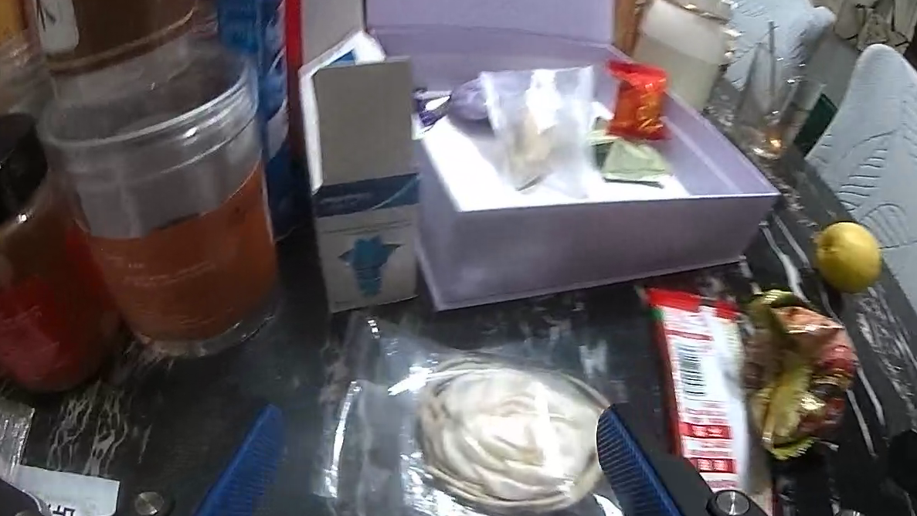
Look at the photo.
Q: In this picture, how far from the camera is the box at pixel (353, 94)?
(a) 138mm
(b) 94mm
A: a
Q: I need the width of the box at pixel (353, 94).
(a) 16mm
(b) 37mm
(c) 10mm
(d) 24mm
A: b
